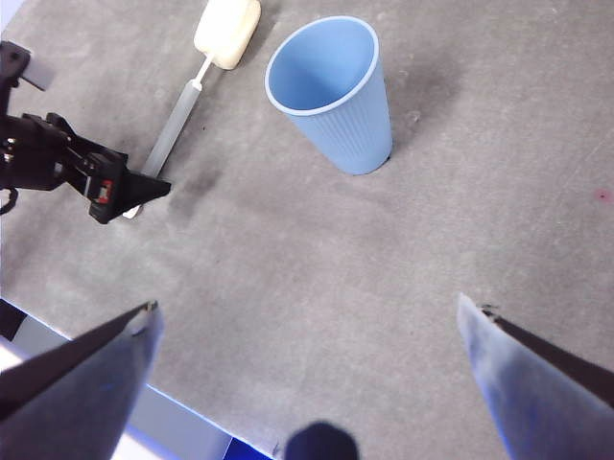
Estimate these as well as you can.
> What distance separates the brush from the camera in m?
~0.479 meters.
> Give an estimate of the distance between the brush at column 177, row 120 and the cup at column 331, row 91. Answer in m.
~0.200 meters.
> Jaw opening for the cup in m?
~0.081 meters.
